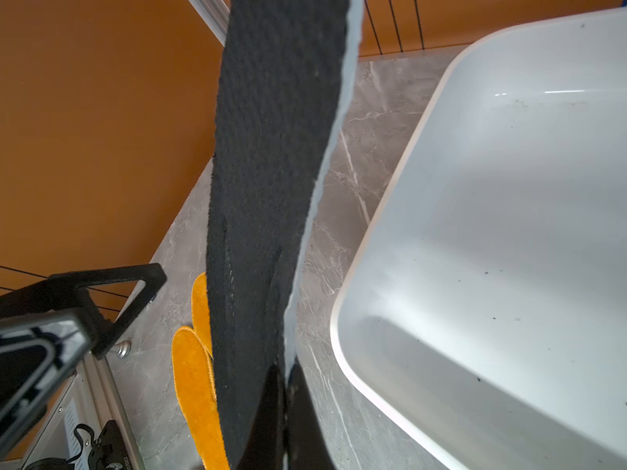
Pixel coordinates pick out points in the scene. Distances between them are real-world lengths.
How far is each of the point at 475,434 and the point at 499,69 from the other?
1.080 feet

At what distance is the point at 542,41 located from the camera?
0.27 meters

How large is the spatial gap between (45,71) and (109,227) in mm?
276

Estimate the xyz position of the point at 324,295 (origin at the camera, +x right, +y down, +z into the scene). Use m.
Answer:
(0.012, 0.072, 0.340)

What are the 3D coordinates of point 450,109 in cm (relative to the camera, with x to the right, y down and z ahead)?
(14.8, -12.8, 30.3)

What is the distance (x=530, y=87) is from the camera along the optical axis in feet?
1.00

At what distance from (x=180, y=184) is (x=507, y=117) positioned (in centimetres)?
60.7

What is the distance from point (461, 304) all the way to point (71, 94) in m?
0.67

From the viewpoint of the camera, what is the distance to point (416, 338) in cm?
27.3

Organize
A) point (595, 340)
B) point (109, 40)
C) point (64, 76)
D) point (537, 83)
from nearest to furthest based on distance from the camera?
point (595, 340) → point (537, 83) → point (64, 76) → point (109, 40)

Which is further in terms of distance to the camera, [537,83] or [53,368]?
[537,83]

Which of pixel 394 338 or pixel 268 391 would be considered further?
pixel 394 338

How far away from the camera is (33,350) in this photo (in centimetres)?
8.7

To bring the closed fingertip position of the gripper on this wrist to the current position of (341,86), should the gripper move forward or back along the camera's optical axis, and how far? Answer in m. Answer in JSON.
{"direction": "back", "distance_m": 0.038}

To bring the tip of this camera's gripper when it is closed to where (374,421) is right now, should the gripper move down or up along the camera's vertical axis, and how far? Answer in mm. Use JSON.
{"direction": "down", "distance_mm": 120}

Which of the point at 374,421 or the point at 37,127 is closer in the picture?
the point at 374,421

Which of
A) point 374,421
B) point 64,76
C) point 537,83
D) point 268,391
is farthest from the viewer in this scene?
point 64,76

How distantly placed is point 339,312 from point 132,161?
534mm

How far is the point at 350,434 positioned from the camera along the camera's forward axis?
272 millimetres

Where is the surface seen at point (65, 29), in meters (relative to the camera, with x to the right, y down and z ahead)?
(-0.425, -0.328, 0.402)

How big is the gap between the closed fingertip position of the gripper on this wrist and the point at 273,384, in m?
0.01

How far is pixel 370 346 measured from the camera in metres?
0.27

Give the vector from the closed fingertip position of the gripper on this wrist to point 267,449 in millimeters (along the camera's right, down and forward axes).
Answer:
(-1, -4, -36)

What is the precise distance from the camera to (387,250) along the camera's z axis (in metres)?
0.29

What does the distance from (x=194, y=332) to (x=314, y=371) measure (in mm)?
215

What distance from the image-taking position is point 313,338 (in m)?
0.33

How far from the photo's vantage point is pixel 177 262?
0.51 metres
